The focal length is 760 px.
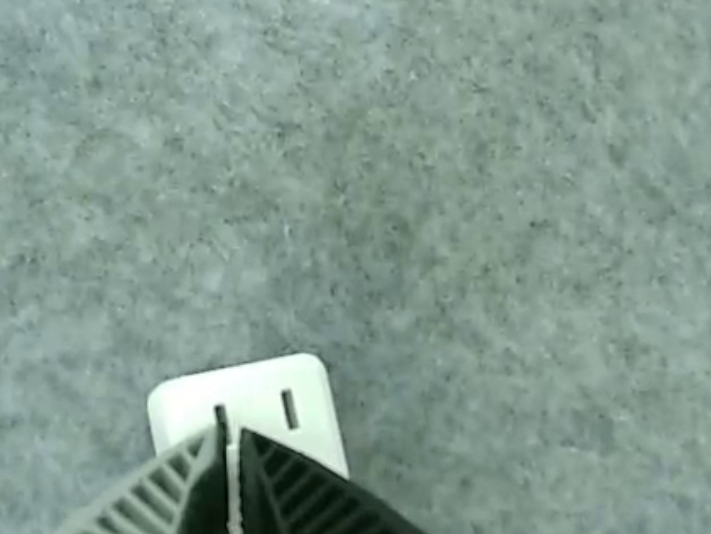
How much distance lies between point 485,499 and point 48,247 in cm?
10.4

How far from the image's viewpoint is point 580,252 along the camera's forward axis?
0.193m

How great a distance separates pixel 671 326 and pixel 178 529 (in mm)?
146

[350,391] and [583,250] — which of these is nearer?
[350,391]

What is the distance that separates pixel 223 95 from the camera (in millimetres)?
164

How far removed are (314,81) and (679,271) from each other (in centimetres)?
10.7

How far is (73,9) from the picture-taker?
154 millimetres

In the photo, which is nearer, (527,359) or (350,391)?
(350,391)

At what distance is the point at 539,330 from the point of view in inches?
7.18

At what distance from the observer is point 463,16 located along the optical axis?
198 millimetres

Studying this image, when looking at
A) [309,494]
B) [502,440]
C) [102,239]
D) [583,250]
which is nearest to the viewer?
[309,494]

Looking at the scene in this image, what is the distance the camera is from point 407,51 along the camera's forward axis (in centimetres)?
18.8

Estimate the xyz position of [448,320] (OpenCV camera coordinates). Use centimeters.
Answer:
(2.1, 1.2, 17.3)

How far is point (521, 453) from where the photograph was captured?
171 millimetres

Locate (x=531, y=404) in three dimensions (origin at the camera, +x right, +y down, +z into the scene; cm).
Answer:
(4.0, 3.2, 17.6)

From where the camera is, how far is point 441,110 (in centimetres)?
18.7

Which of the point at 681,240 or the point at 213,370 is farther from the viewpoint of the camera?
the point at 681,240

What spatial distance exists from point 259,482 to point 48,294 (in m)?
0.056

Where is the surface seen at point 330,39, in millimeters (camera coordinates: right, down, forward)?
(-6, -52, 179)

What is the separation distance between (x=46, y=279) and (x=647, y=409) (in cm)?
14.2

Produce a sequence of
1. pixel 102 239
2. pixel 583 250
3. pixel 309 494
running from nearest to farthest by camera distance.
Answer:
pixel 309 494 < pixel 102 239 < pixel 583 250

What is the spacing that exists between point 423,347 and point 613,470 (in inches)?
2.20

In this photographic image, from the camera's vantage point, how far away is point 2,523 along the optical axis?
0.411 ft
